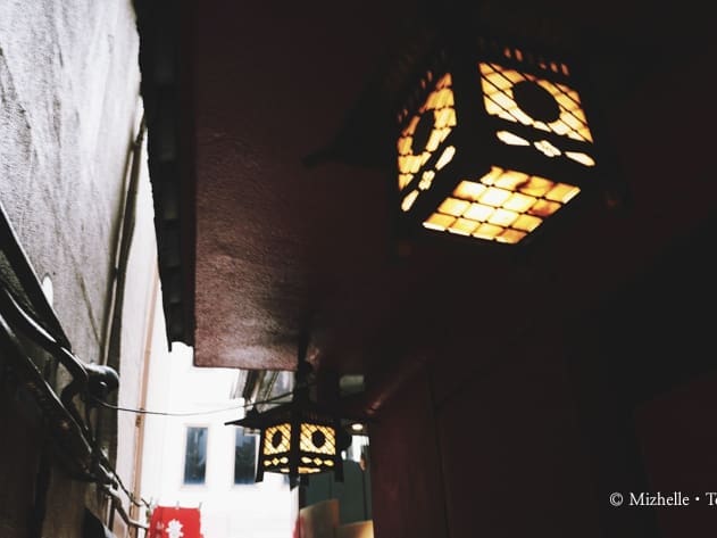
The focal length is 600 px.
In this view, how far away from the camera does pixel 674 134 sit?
3.97 meters

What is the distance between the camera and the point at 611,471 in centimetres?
477

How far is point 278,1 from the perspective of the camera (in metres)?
3.38

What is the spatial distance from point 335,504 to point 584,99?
573 inches

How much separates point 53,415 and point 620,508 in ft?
15.1

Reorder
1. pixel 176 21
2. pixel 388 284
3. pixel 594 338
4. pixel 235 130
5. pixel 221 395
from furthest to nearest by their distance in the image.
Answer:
pixel 221 395
pixel 388 284
pixel 594 338
pixel 235 130
pixel 176 21

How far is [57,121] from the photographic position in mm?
5499

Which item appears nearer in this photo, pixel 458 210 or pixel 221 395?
pixel 458 210

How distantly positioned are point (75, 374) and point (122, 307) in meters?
6.07

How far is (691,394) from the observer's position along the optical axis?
4.12 metres

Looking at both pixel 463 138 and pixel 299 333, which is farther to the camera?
pixel 299 333

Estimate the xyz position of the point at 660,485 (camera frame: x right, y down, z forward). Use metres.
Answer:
(2.20, 1.57, 4.40)

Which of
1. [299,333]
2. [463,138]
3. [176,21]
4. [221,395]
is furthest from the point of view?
[221,395]

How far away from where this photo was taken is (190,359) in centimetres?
3016

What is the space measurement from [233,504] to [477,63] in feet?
97.1

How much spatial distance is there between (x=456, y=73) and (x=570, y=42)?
817 mm

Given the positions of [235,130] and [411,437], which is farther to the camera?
[411,437]

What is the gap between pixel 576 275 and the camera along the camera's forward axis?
526cm

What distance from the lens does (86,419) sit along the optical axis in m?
6.82

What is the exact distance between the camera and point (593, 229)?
16.0 ft

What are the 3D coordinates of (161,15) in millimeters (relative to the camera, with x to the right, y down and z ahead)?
(-1359, -1752, 4123)

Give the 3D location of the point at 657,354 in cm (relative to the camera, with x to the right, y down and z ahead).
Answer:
(231, 66, 468)

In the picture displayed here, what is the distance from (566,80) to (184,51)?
7.48 feet
